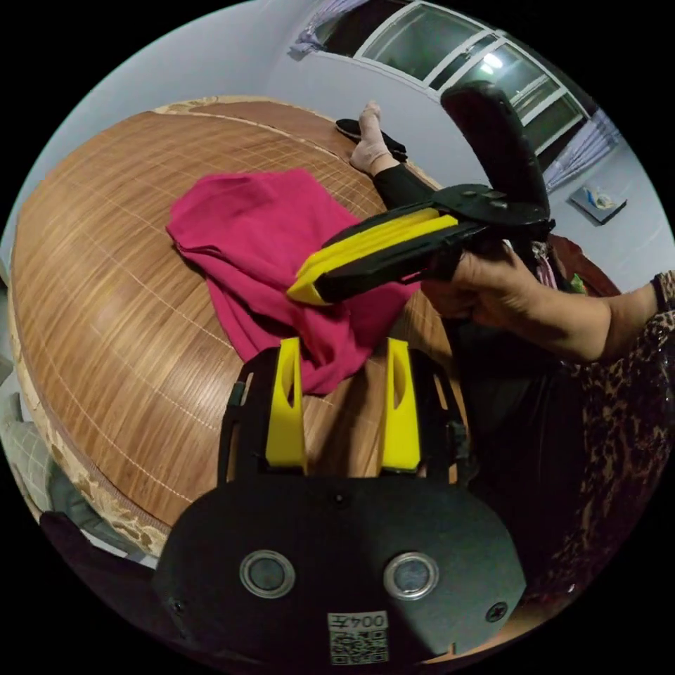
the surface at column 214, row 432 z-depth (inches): 6
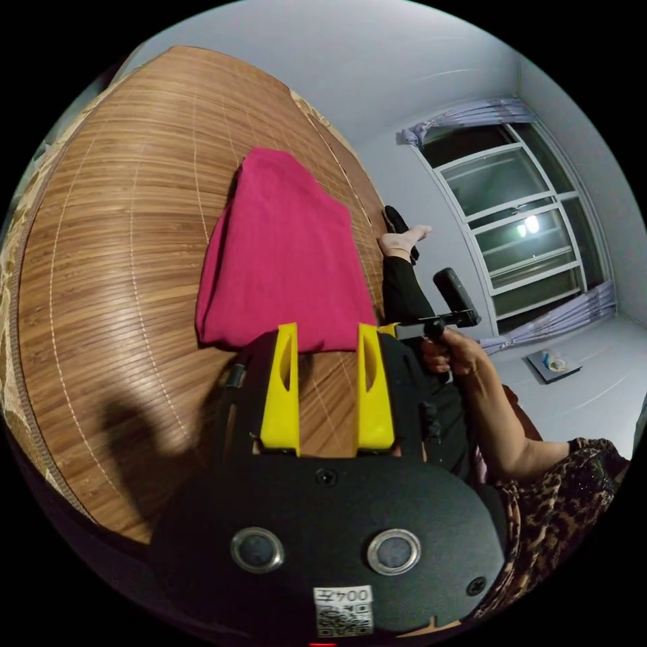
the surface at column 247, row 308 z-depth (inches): 6
